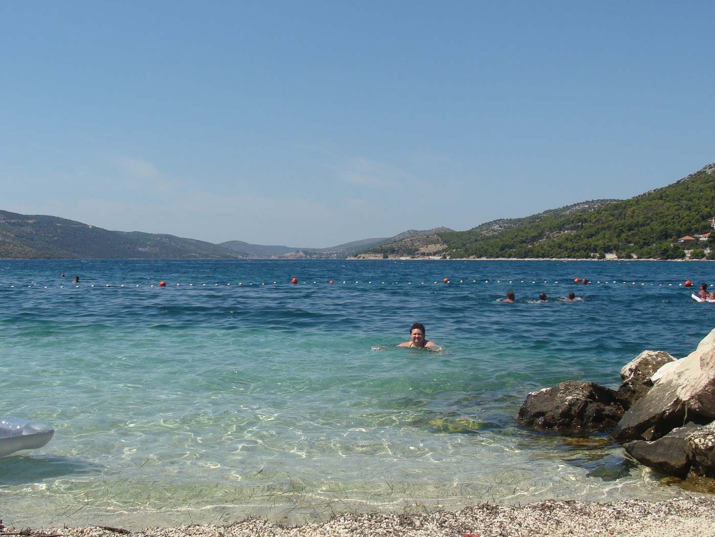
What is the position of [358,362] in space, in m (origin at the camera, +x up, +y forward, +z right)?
(-2.10, 12.15, 0.03)

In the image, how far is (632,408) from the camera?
7.34 meters

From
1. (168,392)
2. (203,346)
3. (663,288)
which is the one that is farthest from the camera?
(663,288)

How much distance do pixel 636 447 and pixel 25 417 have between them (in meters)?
8.17

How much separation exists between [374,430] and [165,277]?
55769 mm

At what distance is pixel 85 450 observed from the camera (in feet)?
21.9

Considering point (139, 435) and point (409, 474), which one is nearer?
point (409, 474)

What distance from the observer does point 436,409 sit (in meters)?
8.50

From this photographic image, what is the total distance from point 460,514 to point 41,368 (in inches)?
387

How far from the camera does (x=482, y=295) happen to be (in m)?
32.9

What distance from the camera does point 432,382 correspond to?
1023 centimetres

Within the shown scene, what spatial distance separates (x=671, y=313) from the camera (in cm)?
2209

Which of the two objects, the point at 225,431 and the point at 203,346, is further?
the point at 203,346

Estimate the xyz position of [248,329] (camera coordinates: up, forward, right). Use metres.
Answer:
(-1.96, 17.58, -3.47)

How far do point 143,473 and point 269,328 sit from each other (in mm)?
11832

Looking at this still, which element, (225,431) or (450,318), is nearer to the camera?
(225,431)

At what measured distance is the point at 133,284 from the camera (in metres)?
45.0

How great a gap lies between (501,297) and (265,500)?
27.3 m

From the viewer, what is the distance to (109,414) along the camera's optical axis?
26.7ft

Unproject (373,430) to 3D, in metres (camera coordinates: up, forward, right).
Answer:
(-2.23, 7.47, 0.22)

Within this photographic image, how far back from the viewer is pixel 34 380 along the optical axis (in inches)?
404

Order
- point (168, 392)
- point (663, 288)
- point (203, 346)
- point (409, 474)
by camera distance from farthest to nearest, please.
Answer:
point (663, 288), point (203, 346), point (168, 392), point (409, 474)

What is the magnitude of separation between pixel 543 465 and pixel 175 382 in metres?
6.85
